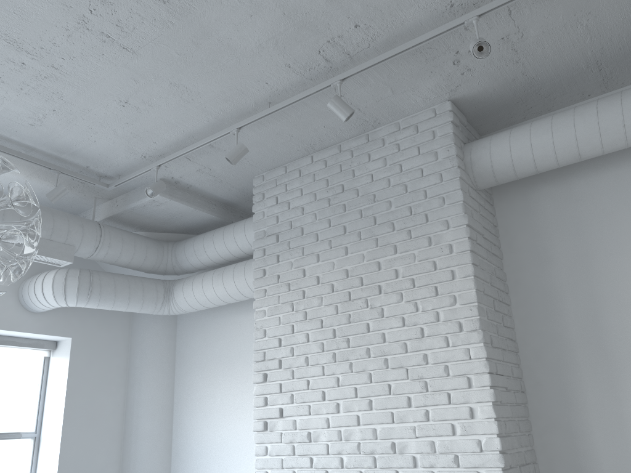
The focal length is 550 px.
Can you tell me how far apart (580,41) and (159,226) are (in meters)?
3.55

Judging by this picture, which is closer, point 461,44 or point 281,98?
point 461,44

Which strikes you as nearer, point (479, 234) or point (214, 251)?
point (479, 234)

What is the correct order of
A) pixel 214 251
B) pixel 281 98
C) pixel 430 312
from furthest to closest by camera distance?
1. pixel 214 251
2. pixel 281 98
3. pixel 430 312

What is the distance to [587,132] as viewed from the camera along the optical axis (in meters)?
2.99

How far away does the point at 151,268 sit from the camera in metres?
4.80

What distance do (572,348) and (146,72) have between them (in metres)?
2.91

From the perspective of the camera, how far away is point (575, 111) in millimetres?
3064

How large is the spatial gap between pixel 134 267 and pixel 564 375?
3414 mm

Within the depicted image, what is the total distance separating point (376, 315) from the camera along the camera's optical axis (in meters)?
3.34

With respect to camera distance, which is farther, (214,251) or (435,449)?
(214,251)

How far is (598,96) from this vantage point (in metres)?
3.47

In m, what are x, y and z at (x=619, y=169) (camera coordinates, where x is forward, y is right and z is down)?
(3.28, 1.83, -0.41)

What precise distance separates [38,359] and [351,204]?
26271 mm

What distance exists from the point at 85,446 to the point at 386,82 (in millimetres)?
3840

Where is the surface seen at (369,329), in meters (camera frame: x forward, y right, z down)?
(3.36, 0.33, 0.57)

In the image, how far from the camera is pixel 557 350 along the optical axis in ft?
10.6

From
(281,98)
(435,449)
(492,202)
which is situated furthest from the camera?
(492,202)

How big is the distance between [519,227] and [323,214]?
129 centimetres

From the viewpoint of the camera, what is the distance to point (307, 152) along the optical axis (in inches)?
157

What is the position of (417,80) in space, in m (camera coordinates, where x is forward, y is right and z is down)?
(3.24, 0.60, -0.92)

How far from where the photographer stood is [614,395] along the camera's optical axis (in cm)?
301

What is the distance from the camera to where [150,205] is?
4.43m
